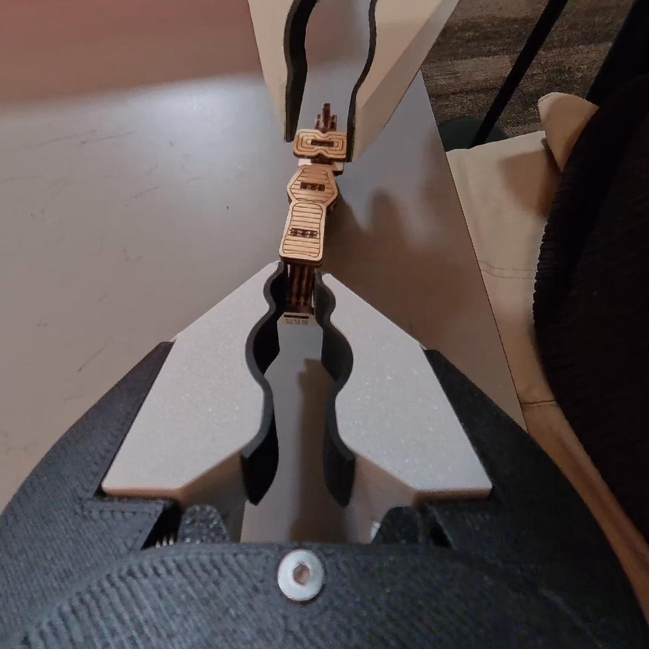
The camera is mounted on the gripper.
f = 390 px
Q1. Please tell me the depth of pixel (107, 471) as seen from the camera. Use mm. A rough figure will do. Format: JSON
A1. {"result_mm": 66}

Q2. Can you tell how far the grey table @ (44, 197) is from the camera, in mm? A rough figure will do. Format: JSON
A2. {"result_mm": 186}

Q3. In terms of depth, which comes first from the camera: pixel (67, 91) or pixel (514, 132)? Format: JSON
A3. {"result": "pixel (67, 91)"}

Q4. Which is the far one, pixel (219, 352) or pixel (155, 486)? Format: JSON
A4. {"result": "pixel (219, 352)"}

Q5. Give me the range from the camera to pixel (460, 43). Use mm. A rough figure will do. Format: JSON
A5. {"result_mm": 1152}

